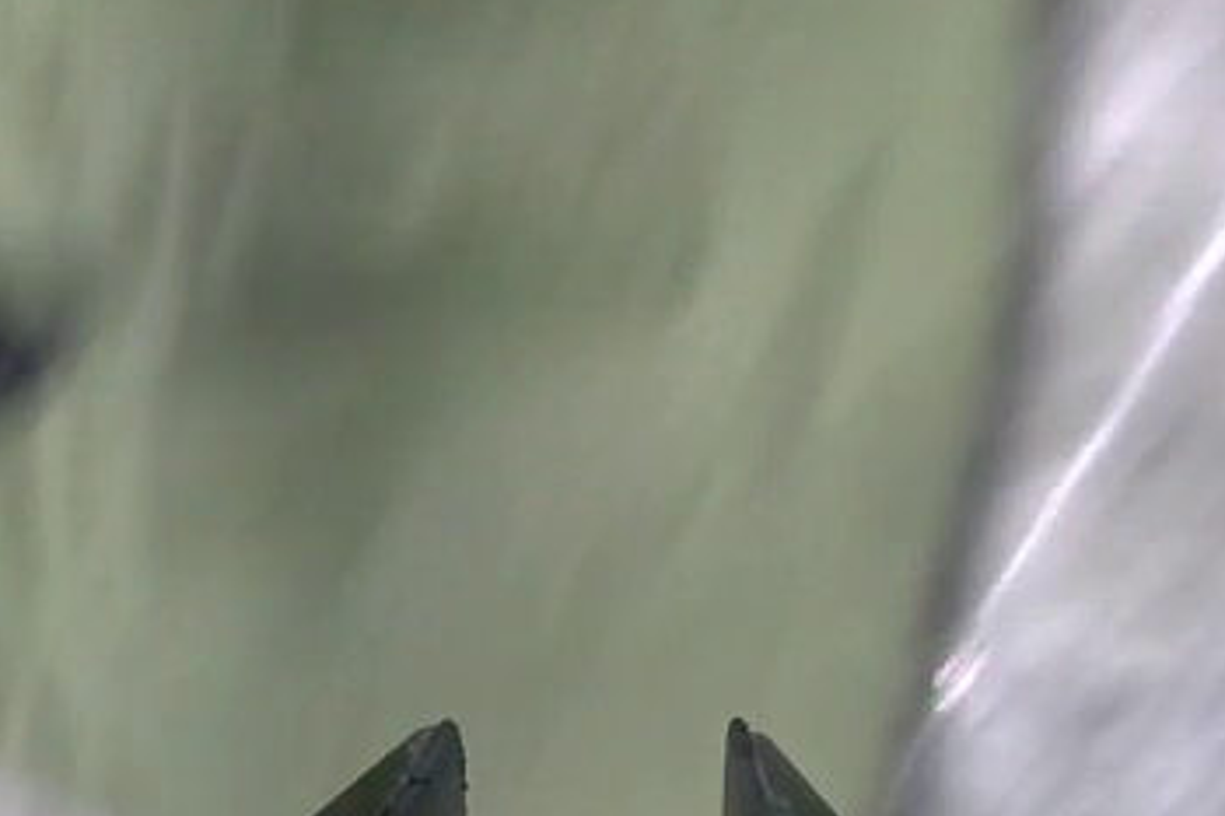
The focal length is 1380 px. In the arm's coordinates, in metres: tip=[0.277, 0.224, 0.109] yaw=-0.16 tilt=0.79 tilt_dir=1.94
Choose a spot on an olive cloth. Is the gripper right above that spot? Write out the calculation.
Olive cloth: pixel (505, 187)
Where the gripper would land: (875, 589)
Offset right in the picture ~ -0.071 m
Offset up in the picture ~ 0.068 m
Picture right, in the arm's axes = (cos(yaw), sin(yaw)) = (cos(-0.16), sin(-0.16)) = (0.987, -0.159)
Picture up, in the arm's axes = (-sin(yaw), cos(yaw)) = (0.159, 0.987)
Move = offset right * picture right + offset up * picture up = -0.071 * (0.987, -0.159) + 0.068 * (0.159, 0.987) = (-0.059, 0.078) m
Goal = tip + move = (0.277, 0.224) + (-0.059, 0.078) = (0.218, 0.302) m
Distance to move = sqrt((-0.059)**2 + 0.078**2) = 0.098 m
Lined up (within 0.02 m)? 0.098 >= 0.02, so no
